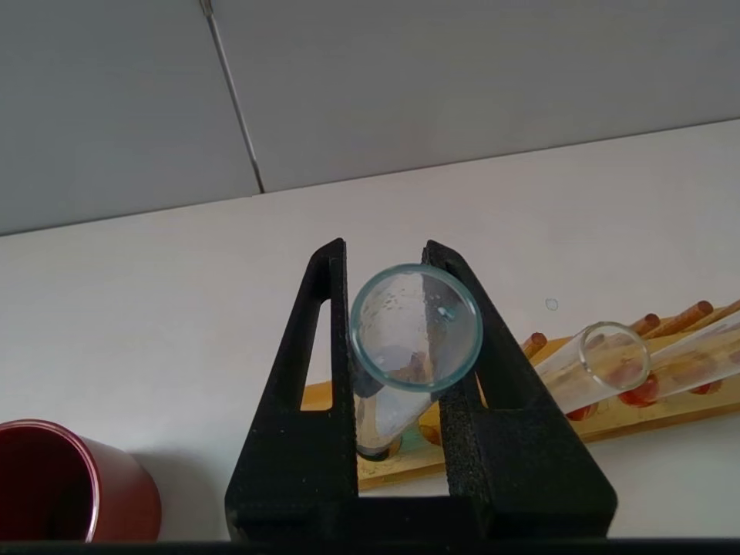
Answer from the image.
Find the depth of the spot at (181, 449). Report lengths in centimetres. 30.1 cm
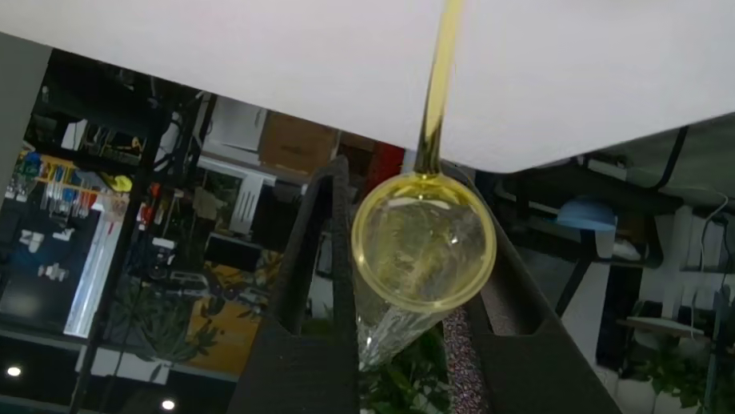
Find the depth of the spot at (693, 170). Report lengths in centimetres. 235.9 cm
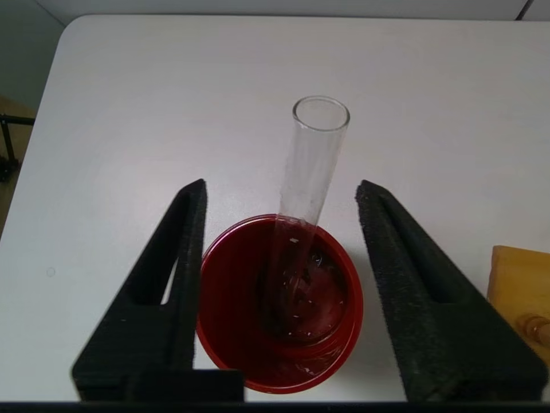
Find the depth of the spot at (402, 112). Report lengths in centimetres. 27.4 cm
